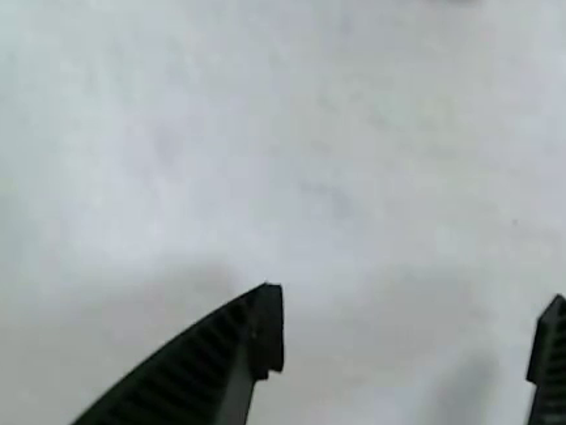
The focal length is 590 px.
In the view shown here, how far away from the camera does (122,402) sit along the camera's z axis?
9.6cm

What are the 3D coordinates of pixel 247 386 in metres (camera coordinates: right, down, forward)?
(-0.007, 0.033, 0.112)

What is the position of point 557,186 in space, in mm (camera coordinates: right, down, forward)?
(63, -6, 135)

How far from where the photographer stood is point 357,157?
14.1 cm

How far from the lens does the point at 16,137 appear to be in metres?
0.15

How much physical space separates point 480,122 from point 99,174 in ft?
0.30

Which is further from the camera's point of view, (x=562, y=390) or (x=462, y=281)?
(x=462, y=281)

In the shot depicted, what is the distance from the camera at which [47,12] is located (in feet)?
0.49

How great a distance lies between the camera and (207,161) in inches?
5.68

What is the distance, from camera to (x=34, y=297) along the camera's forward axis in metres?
0.14

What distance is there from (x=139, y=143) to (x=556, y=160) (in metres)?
0.10

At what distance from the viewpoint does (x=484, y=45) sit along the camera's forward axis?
0.456 ft

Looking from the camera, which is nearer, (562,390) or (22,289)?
(562,390)

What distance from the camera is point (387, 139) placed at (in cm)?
14.0

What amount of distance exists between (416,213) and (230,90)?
0.05 meters

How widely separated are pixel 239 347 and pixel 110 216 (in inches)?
2.07

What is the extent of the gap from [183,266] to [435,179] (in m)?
0.06

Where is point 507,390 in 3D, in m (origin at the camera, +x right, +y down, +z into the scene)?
(0.052, 0.041, 0.135)

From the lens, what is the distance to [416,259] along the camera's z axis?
0.14 metres

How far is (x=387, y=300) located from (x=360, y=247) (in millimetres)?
14
